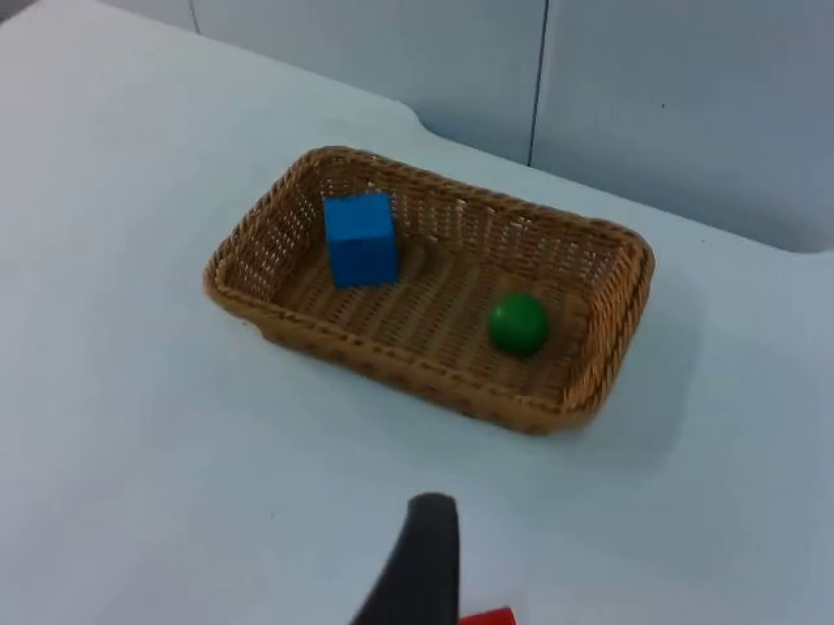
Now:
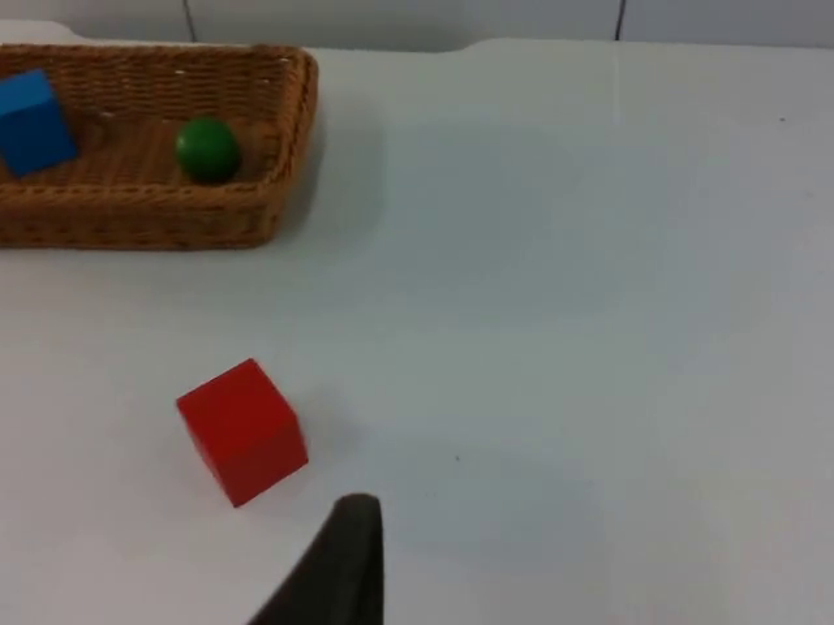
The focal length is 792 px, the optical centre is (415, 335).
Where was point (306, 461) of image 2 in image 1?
out of view
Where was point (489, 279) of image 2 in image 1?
[776, 568]
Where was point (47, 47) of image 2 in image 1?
[399, 166]
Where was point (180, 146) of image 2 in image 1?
[494, 315]
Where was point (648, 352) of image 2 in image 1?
out of view
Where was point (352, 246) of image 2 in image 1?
[633, 469]
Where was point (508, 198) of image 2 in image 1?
[824, 467]
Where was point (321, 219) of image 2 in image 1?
[608, 423]
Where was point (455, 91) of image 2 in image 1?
[794, 303]
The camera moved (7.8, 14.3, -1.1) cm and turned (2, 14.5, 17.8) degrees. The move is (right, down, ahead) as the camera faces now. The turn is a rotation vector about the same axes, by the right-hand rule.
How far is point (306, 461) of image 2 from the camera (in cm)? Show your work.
Match in image 1: out of view, so can't triangulate
Depth ≈ 44.6 cm
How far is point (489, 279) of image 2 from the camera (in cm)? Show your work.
Match in image 1: (776, 568)
Lens distortion: small
Corrected for the turn = (776, 568) rotated by (-2, -14.5, -17.8) degrees = (612, 494)
Disparity in y = 494 - 279 = 215 px
Pixels from centre = 494 - 335 = 159 px
Depth = (focal length * move down - pixels from centre * move ahead) / disparity = (792 * 14.3 - 159 * (-1.1)) / 215 = (11325.6 - (-174.9)) / 215 = 11500.5 / 215 = 53.5 cm
